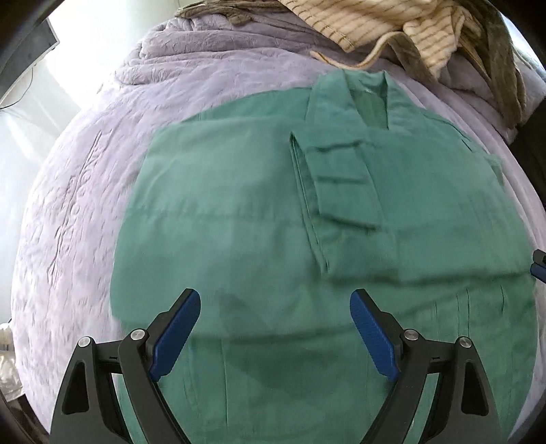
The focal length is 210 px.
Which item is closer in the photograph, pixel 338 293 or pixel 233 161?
pixel 338 293

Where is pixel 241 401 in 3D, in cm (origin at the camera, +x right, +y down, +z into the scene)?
(-2.3, 13.0, 11.7)

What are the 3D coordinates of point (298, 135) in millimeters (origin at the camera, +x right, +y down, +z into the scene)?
(23, -82, 171)

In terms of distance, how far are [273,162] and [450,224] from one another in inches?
7.25

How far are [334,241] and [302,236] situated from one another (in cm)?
2.5

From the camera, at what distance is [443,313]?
0.429ft

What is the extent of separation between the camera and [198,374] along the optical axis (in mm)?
126

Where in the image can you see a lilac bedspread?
(78,204)

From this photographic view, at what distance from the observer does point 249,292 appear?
0.146 meters

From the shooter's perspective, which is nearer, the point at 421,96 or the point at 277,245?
the point at 277,245

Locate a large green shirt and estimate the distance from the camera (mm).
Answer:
(307, 239), 159 mm

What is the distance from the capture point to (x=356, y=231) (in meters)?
0.148

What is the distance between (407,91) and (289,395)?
43.4 cm

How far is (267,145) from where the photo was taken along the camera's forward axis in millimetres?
178

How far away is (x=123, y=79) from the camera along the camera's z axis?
30.0 cm

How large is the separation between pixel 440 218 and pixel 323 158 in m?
0.131

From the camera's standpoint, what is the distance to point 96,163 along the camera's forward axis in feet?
0.697

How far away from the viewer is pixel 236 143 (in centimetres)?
18.3

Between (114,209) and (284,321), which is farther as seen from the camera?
(114,209)
